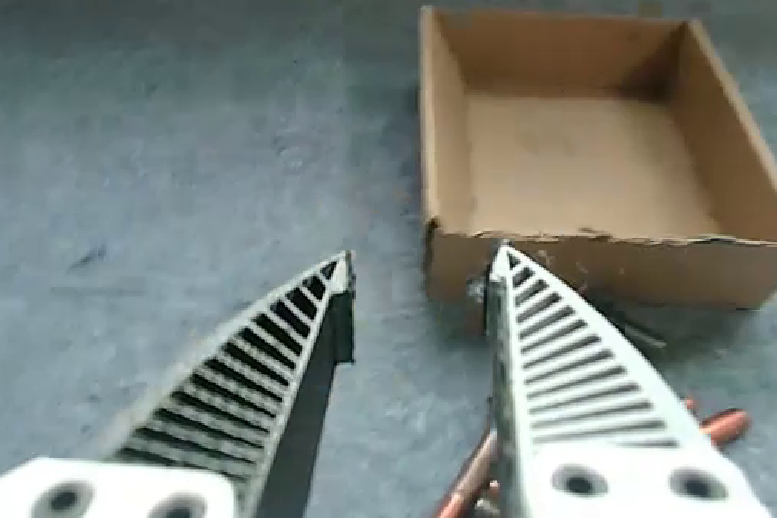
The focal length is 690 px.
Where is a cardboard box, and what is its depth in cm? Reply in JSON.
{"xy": [595, 141], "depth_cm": 37.6}
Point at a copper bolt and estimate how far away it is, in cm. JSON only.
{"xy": [731, 423], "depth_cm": 26.6}
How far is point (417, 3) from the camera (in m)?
0.466
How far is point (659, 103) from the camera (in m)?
0.401
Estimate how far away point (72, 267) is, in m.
0.312
